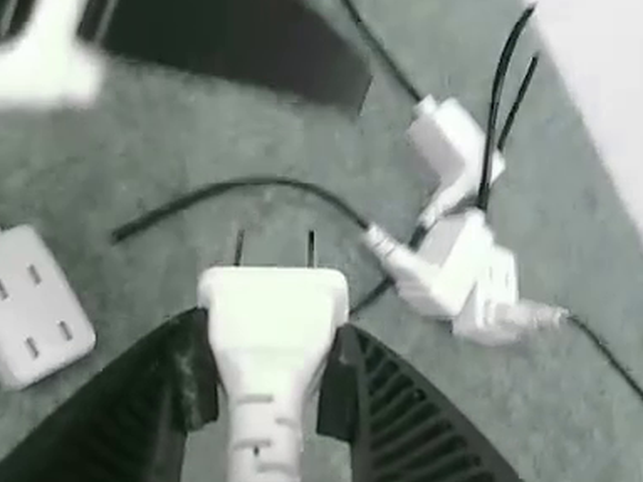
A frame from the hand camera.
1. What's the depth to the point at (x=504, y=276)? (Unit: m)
approximately 0.390 meters
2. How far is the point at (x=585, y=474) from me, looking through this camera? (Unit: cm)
approximately 41.8 centimeters
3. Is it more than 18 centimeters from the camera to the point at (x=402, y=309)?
yes
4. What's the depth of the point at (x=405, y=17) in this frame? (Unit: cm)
approximately 44.6 centimeters
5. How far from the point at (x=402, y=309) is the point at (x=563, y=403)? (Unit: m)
approximately 0.116 meters
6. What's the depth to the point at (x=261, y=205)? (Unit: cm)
approximately 34.9 centimeters
